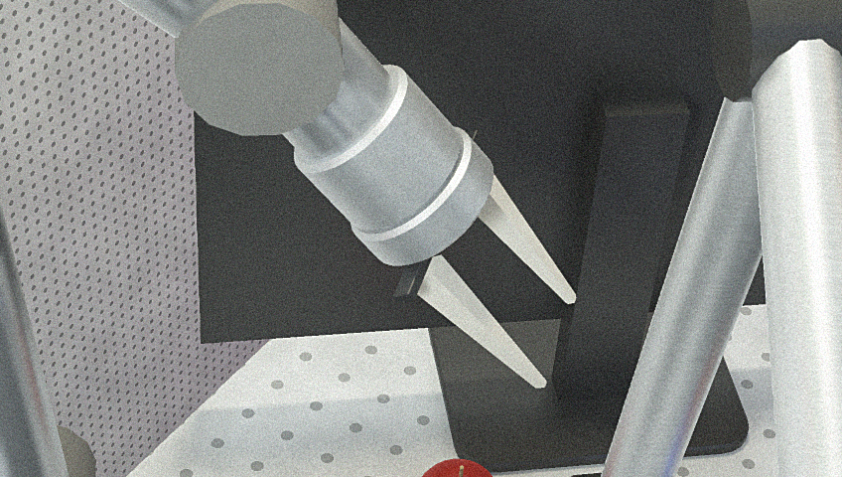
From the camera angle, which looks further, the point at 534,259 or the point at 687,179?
the point at 687,179

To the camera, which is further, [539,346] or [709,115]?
[539,346]

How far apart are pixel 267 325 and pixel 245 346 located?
2.211 ft

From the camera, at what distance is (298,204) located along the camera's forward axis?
118.7cm

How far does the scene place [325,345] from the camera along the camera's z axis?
1.367 metres

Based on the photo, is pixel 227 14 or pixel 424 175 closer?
pixel 227 14

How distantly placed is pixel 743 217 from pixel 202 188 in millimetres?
425

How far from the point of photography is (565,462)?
128.7 centimetres

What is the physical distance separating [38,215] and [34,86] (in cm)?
12.8

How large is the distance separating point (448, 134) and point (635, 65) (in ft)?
0.935

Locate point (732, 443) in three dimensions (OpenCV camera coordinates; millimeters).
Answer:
(226, 149, 1307)

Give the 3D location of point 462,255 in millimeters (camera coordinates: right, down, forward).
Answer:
(29, 12, 1244)

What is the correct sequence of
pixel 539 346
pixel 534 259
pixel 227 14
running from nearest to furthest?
pixel 227 14 < pixel 534 259 < pixel 539 346

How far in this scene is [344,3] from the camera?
3.553ft

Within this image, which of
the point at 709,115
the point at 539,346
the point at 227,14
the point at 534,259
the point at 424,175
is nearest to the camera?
the point at 227,14

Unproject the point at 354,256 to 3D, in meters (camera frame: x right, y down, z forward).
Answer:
(-0.045, 0.013, 1.228)

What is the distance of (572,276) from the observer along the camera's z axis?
1.259 metres

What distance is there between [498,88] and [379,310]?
205 mm

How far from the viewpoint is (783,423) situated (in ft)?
2.255

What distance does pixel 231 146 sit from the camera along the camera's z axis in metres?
1.145

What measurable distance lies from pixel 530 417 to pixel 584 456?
5.1cm

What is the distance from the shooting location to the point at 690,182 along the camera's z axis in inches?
48.43

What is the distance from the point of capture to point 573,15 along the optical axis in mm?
1116
